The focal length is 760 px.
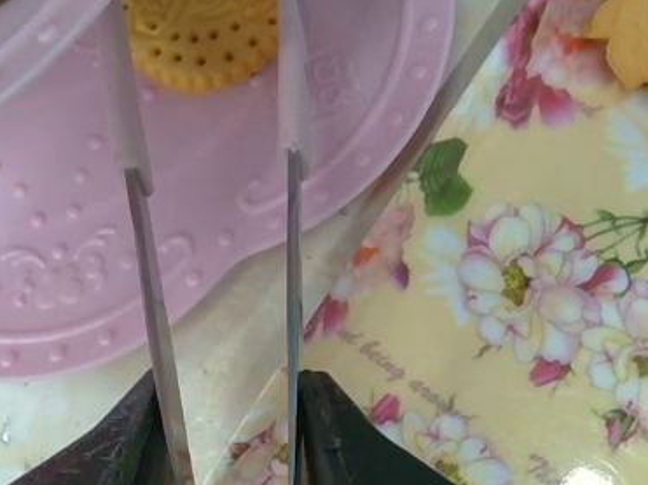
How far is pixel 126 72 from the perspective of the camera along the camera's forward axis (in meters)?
0.20

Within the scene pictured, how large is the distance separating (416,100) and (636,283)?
71mm

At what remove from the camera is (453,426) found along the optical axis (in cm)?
18.8

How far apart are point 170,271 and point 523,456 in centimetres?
9.8

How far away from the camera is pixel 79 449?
3.83 inches

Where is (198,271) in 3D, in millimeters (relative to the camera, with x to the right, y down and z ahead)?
(-32, 7, 186)

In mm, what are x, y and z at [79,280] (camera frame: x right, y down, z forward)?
(-63, 10, 189)

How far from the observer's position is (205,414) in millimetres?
193

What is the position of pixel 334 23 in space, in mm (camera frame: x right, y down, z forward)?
(2, -56, 199)

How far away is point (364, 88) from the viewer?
19.1 centimetres

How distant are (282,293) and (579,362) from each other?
0.247ft

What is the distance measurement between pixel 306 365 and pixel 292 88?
0.07 m

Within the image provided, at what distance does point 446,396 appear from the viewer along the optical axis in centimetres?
18.9

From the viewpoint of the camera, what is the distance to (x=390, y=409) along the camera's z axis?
19.0 centimetres

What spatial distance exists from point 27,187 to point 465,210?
0.380 ft

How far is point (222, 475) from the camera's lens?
7.21 inches

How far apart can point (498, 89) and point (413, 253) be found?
0.04 m

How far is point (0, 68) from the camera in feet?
0.30
